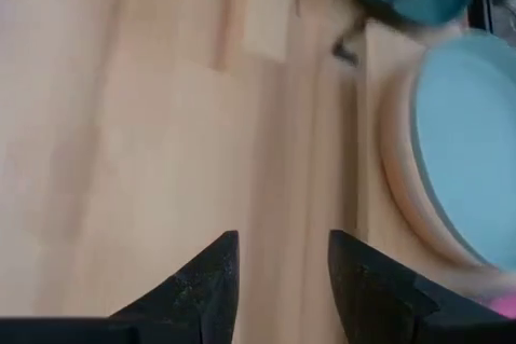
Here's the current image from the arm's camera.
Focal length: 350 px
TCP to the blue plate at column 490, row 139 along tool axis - 7.5 in
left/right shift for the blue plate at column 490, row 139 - right by 7.4 in
